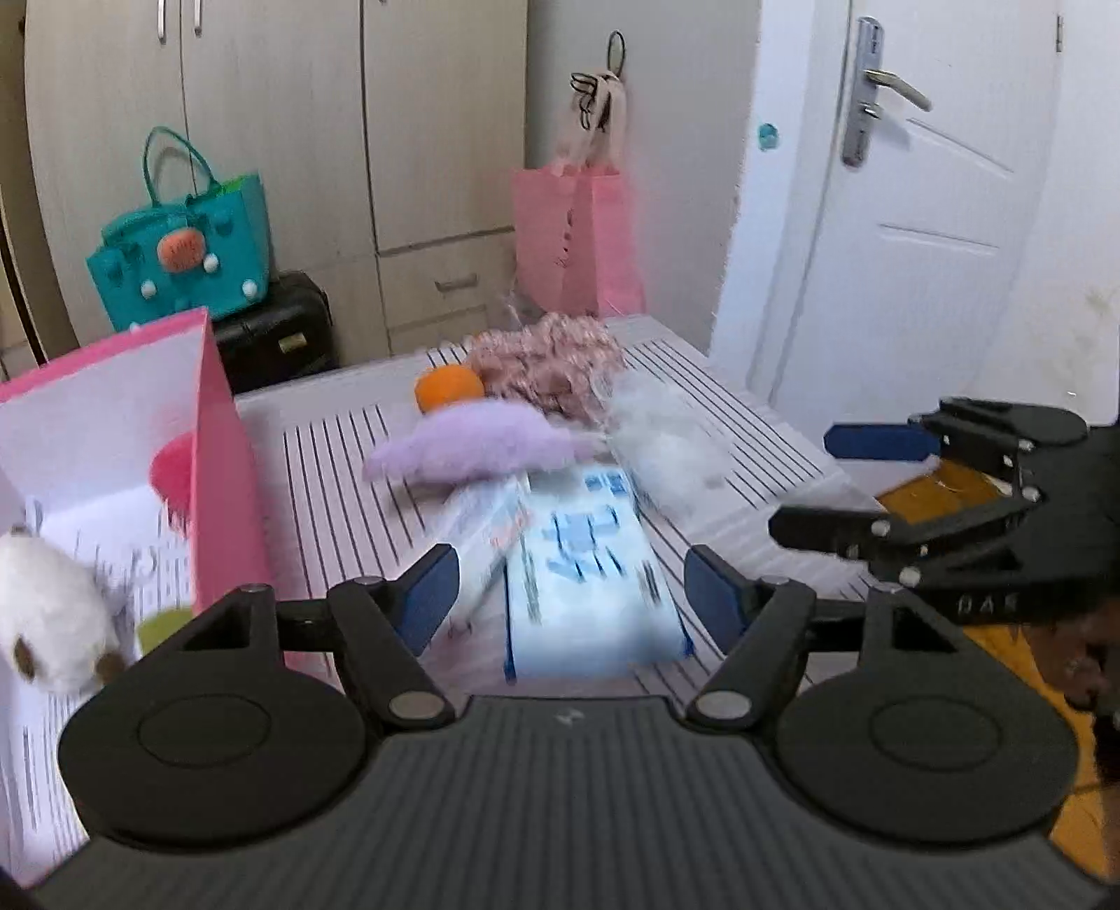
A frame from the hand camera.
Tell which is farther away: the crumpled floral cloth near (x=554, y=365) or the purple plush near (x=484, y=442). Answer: The crumpled floral cloth.
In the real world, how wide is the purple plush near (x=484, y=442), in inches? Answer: ~1.6 in.
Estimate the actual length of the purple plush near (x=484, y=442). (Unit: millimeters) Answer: ~100 mm.
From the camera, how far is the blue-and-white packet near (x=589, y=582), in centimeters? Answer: ~24.0 cm.
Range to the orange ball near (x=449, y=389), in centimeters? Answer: ~32.4 cm.
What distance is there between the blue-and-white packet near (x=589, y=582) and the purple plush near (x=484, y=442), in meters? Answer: ~0.083 m.
